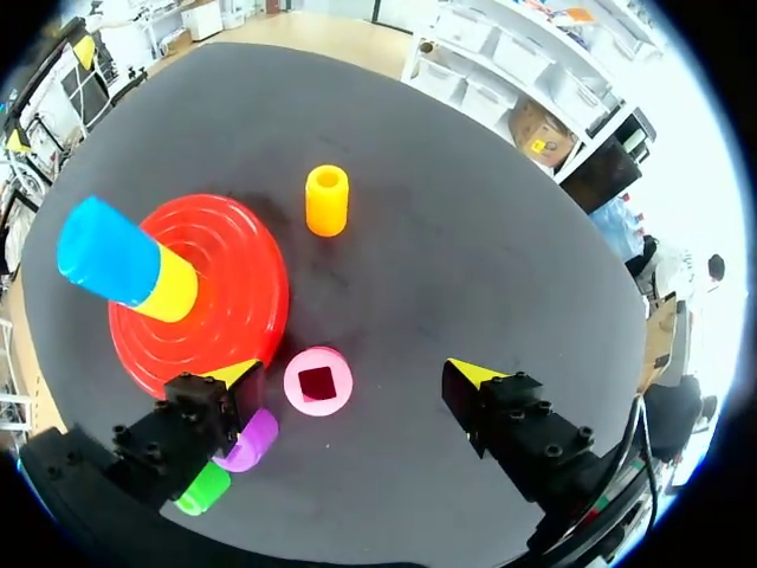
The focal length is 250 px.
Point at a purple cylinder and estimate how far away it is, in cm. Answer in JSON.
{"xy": [258, 434], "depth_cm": 11.4}
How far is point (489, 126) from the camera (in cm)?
109.2
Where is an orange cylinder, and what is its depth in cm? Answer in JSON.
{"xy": [327, 186], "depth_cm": 15.9}
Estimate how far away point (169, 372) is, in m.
0.125
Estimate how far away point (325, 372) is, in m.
0.118
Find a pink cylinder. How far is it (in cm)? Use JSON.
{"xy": [319, 375], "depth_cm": 11.6}
